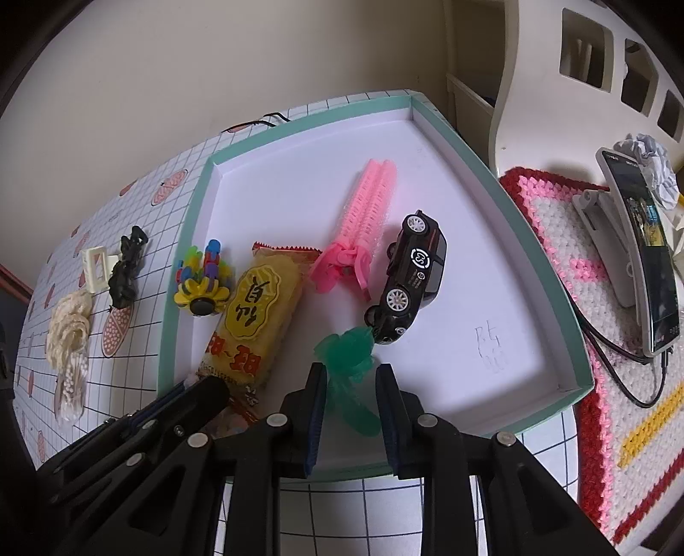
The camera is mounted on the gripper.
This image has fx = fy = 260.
Q1. Is the surface at <509, 440> further away from the camera than the surface at <275, 380>? (yes/no)
A1. No

Q2. Is the surface at <487, 198> further away from the camera than the surface at <160, 365>? (yes/no)
A2. Yes

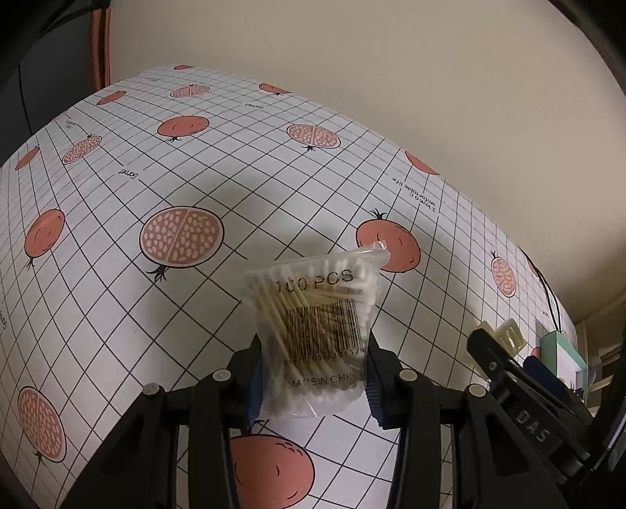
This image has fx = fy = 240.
Q3. Is the surface at <365, 301> further away from the camera than the surface at <400, 130>? (yes/no)
A3. No

Q4. Is the surface at <423, 257> further away from the camera than the surface at <480, 331>? (yes/no)
A4. Yes

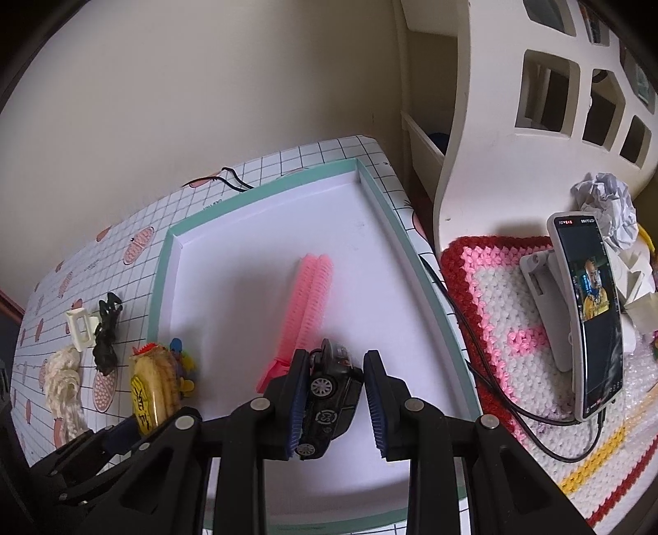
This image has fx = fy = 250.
Q5. Is the surface at <498, 197> further away from the camera than the surface at <534, 404>? (yes/no)
A5. Yes

Q6. Is the surface at <378, 466> further away from the camera than the surface at <377, 131>? (yes/no)
A6. No

